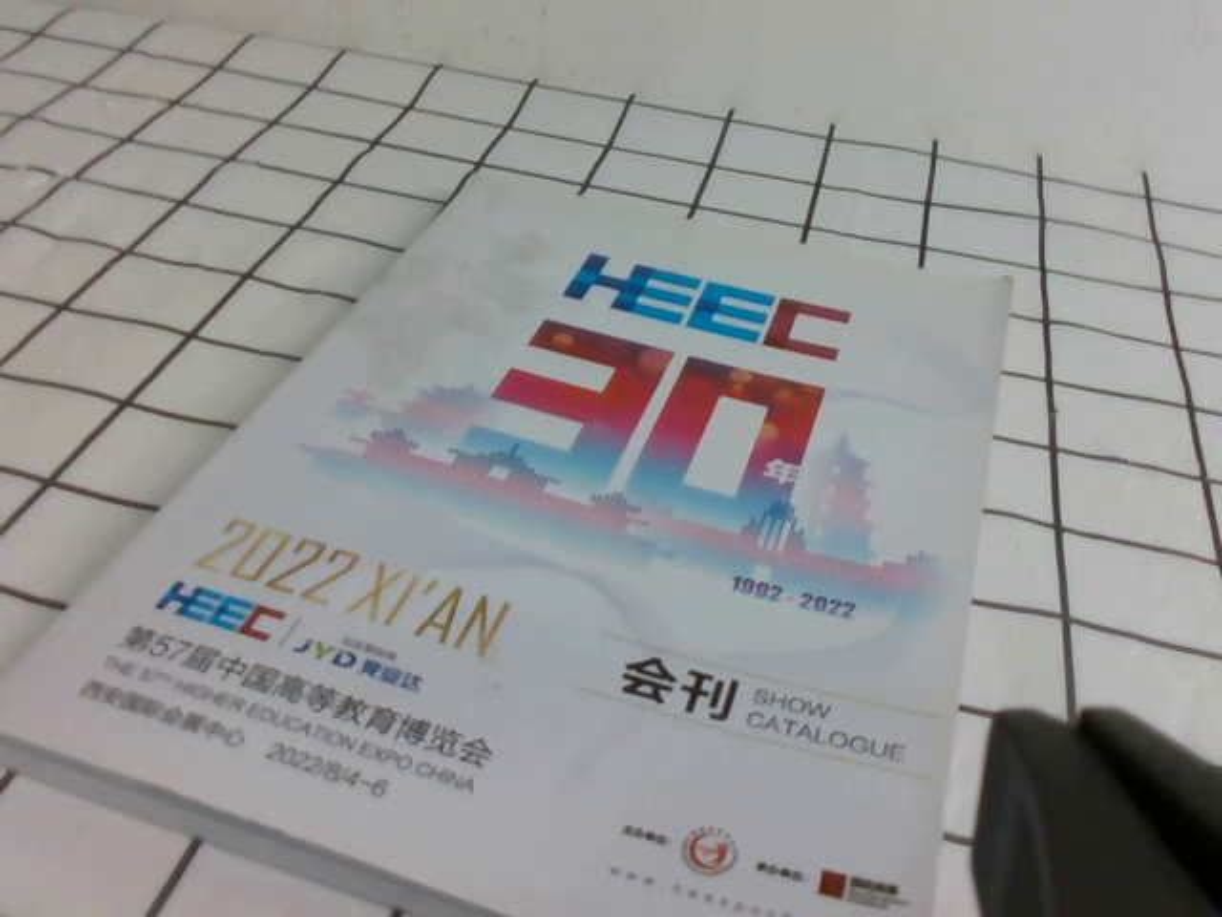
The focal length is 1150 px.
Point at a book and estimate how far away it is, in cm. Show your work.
Location: (558, 606)
Endpoints: (164, 507), (967, 611)
Apparent span = √((967 - 164)² + (611 - 507)²) = 810 px
Actual span ≈ 21.5 cm
Distance from the camera = focal length · actual span / apparent span = 1150 · 21.5 / 810 = 30.5 cm
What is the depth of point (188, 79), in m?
0.54
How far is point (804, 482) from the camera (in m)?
0.34
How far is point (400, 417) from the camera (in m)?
0.35
